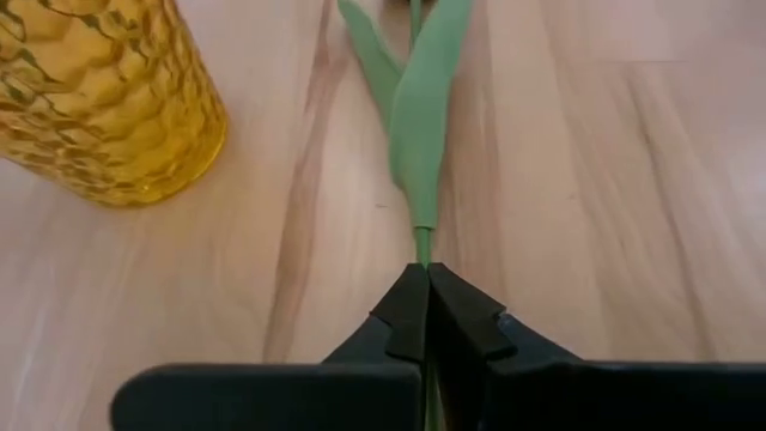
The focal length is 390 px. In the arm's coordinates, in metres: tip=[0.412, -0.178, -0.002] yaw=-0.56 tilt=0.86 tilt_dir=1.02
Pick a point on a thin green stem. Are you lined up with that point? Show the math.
Thin green stem: pixel (421, 244)
Spot straight below the gripper: (421, 288)
Offset right in the image ~ 0.001 m
Offset up in the image ~ 0.012 m
Image right, in the arm's axes = (cos(yaw), sin(yaw)) = (cos(-0.56), sin(-0.56)) = (0.847, -0.531)
Image up, in the arm's axes = (-sin(yaw), cos(yaw)) = (0.531, 0.847)
Move = offset right * image right + offset up * image up = 0.001 * (0.847, -0.531) + 0.012 * (0.531, 0.847) = (0.007, 0.010) m
Goal = tip + move = (0.412, -0.178) + (0.007, 0.010) = (0.419, -0.168) m
Length of the move = sqrt(0.007**2 + 0.010**2) = 0.012 m
Lined up (within 0.02 m)? 0.012 < 0.02, so yes
